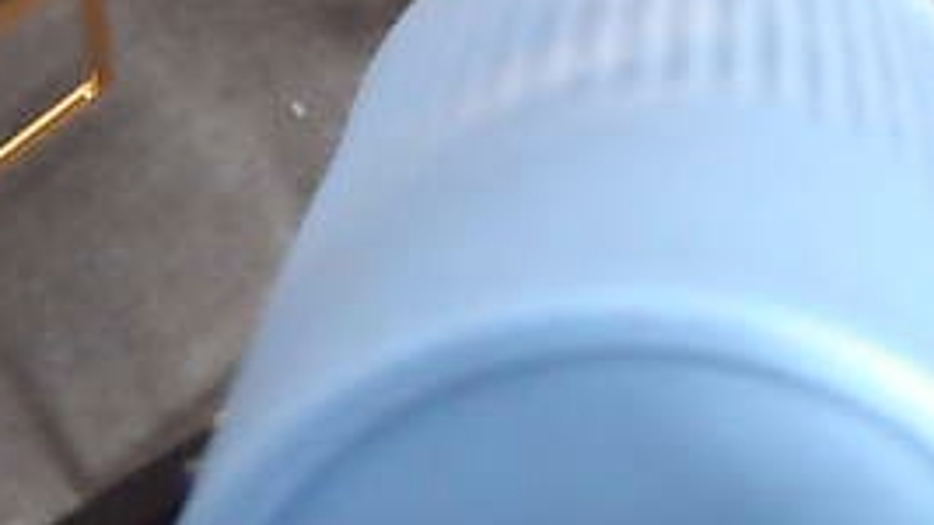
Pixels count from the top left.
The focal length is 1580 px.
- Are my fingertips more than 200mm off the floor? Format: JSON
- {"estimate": false}
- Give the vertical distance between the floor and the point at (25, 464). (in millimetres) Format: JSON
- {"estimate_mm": 0}
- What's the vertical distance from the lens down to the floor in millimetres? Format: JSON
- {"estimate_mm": 264}
